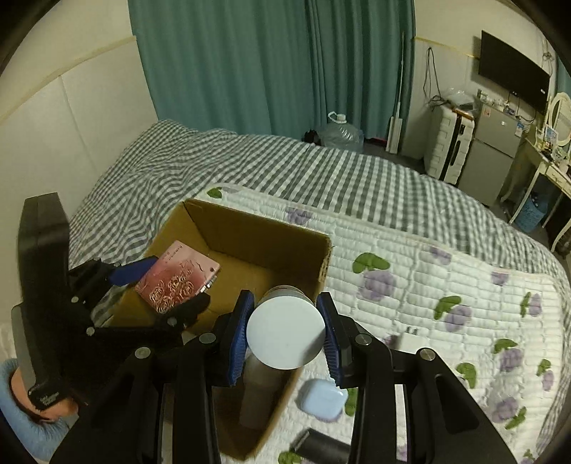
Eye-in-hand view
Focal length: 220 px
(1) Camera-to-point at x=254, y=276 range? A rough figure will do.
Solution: about 31 centimetres
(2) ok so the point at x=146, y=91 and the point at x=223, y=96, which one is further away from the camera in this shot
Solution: the point at x=223, y=96
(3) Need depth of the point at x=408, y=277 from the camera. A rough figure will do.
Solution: about 26 centimetres
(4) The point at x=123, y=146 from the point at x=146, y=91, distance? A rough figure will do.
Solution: about 24 centimetres
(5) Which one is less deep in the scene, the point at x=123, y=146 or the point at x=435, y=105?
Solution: the point at x=123, y=146
